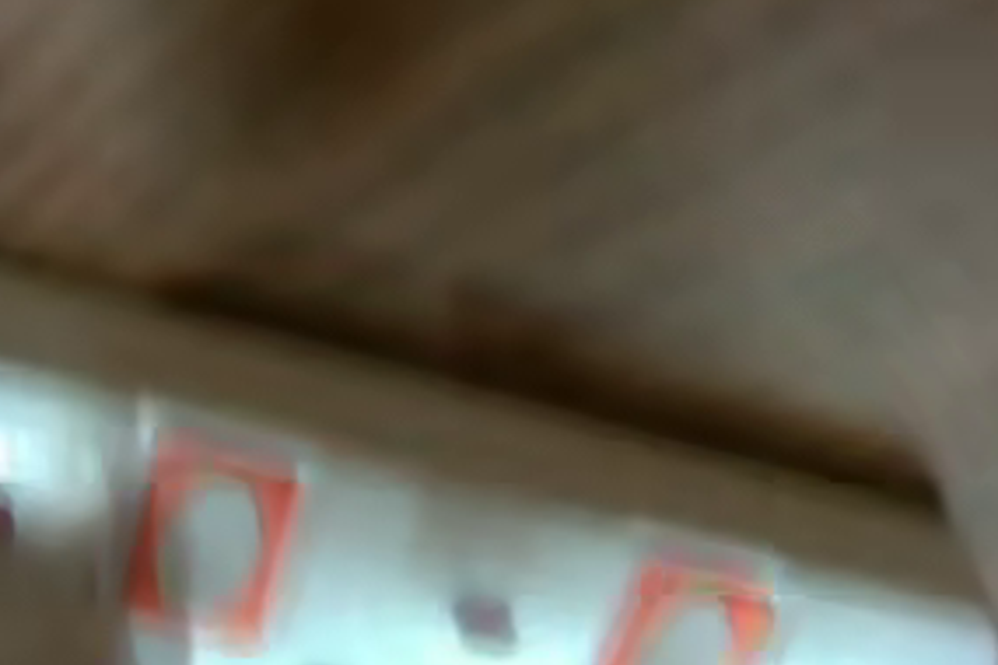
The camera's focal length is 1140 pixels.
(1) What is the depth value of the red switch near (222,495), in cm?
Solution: 11.7 cm
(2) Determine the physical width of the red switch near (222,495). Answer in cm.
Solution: 1.5 cm
